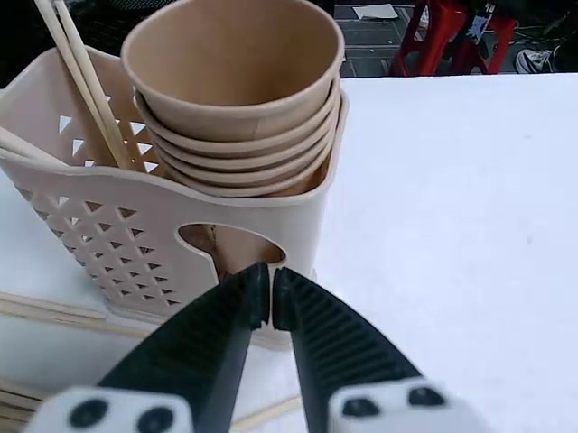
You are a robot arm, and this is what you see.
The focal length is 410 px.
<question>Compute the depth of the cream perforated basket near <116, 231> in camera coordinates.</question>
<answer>7.5 inches</answer>
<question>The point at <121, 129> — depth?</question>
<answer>8.9 inches</answer>
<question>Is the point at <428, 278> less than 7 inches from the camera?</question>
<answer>no</answer>
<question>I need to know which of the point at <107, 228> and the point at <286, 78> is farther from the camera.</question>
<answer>the point at <107, 228></answer>
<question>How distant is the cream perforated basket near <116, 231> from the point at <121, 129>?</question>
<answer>2.5 inches</answer>
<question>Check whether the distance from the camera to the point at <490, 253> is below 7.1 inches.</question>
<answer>no</answer>
